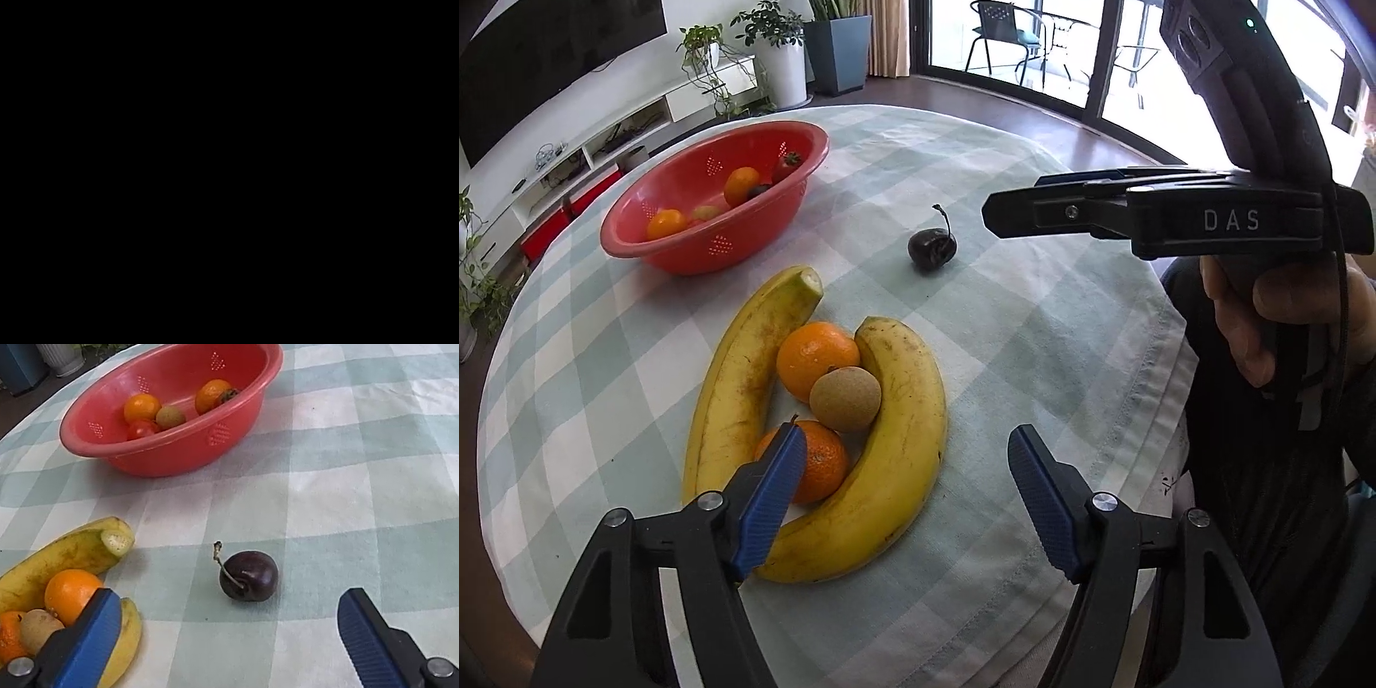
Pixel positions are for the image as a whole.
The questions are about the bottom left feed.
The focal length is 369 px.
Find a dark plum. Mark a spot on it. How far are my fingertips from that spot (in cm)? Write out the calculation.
Where the fingertips would meet: at (229, 598), depth ≈ 12.9 cm
Dark plum: at (248, 574), depth ≈ 17.7 cm
Ahead = object depth - fingertip depth = 17.7 - 12.9 = 4.8 cm
Right of the fingertips ≈ 0.9 cm
Down from the fingertips ≈ 0.1 cm
Distance = √(ahead² + right² + down²) = √(4.8² + 0.9² + 0.1²) = 4.9 cm
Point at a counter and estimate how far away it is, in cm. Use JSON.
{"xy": [436, 472], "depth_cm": 20.5}
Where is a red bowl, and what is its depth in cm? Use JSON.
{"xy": [165, 453], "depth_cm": 24.1}
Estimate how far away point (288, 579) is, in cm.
19.0
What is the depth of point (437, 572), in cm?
16.2
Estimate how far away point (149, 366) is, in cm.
35.6
